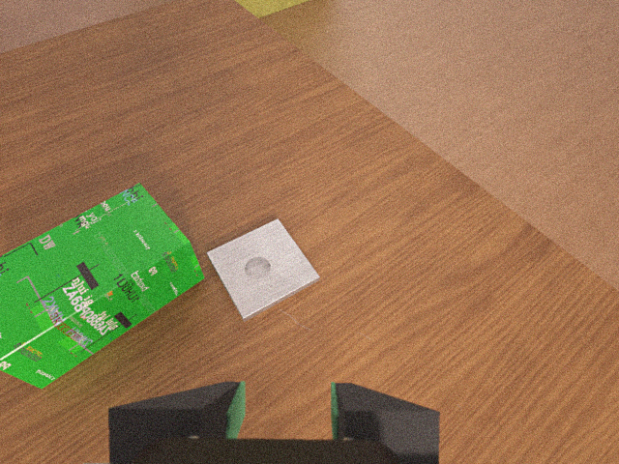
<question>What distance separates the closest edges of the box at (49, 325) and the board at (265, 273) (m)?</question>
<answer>0.013 m</answer>
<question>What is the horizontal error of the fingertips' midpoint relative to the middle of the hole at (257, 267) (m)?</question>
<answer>0.181 m</answer>
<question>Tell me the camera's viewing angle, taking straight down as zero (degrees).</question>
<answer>35°</answer>
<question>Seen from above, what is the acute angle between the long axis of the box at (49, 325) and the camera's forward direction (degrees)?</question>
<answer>46°</answer>
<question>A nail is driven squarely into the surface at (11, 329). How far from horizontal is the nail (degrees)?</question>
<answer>90°</answer>
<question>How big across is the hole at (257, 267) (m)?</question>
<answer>0.027 m</answer>
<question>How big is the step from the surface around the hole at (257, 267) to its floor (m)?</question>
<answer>0.007 m</answer>
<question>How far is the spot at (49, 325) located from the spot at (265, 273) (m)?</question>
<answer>0.195 m</answer>
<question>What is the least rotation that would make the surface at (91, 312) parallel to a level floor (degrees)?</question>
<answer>90°</answer>
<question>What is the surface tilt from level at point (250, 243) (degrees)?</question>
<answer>0°</answer>
